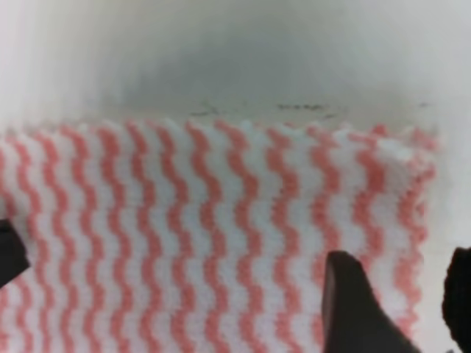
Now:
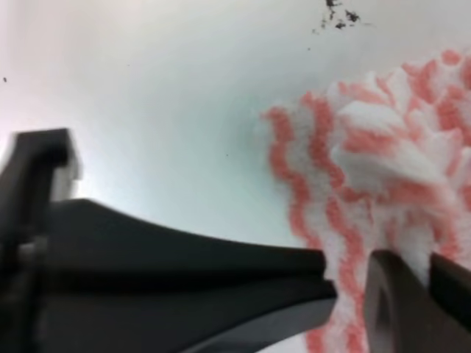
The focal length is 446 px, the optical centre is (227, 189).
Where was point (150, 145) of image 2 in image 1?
out of view
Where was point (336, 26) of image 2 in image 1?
out of view
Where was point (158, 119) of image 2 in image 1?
out of view
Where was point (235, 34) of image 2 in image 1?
out of view
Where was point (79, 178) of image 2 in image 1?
out of view
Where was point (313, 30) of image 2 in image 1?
out of view
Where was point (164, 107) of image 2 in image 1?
out of view
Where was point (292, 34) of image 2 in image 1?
out of view
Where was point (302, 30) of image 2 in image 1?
out of view
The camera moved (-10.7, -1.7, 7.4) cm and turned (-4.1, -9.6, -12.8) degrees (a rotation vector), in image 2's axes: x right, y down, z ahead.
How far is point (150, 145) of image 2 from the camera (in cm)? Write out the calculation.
Match in image 1: out of view, so can't triangulate
Depth by eye ≈ 19.8 cm
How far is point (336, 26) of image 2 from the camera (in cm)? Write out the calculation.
Match in image 1: out of view, so can't triangulate
Depth by eye ≈ 15.0 cm
